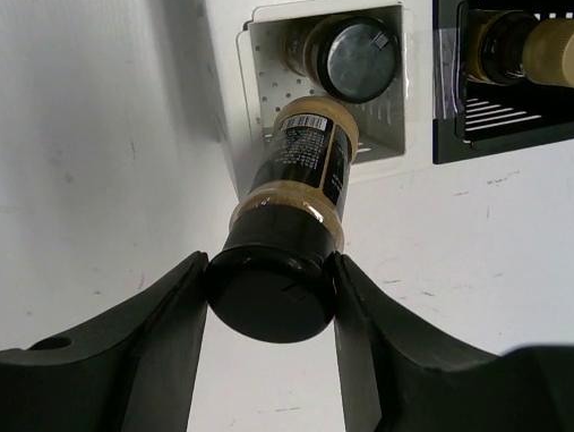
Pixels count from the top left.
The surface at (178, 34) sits 30.4 cm from the camera.
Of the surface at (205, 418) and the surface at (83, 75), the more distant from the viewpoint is the surface at (205, 418).
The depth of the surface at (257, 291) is 13.4 cm.
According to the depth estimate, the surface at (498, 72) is 21.7 cm from the camera.
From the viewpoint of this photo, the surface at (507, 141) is 24.3 cm away.
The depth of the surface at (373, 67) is 20.9 cm.
